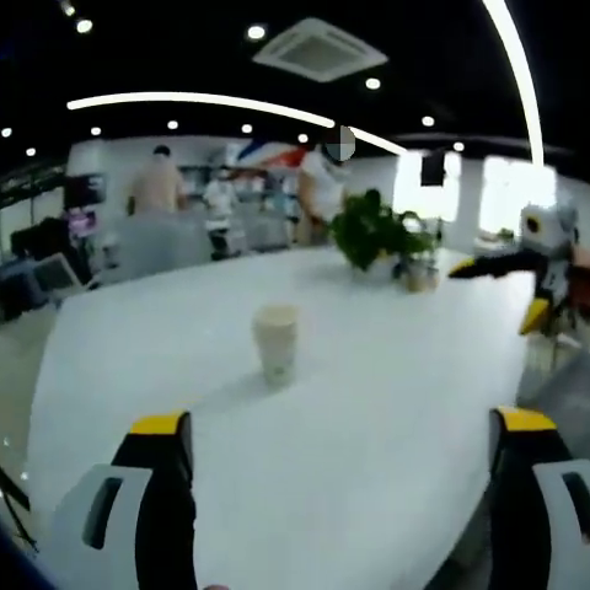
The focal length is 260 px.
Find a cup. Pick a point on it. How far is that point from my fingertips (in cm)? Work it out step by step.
Where the fingertips would meet: pixel (329, 403), depth ≈ 12.4 cm
Cup: pixel (275, 320), depth ≈ 36.7 cm
Ahead = object depth - fingertip depth = 36.7 - 12.4 = 24.3 cm
Right of the fingertips ≈ -8.0 cm
Down from the fingertips ≈ -2.6 cm
Distance = sqrt(ahead^2 + right^2 + down^2) = sqrt(24.3^2 + (-8.0)^2 + (-2.6)^2) = 25.7 cm
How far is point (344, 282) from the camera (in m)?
0.93
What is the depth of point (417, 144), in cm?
472.2
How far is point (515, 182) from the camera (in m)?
3.68
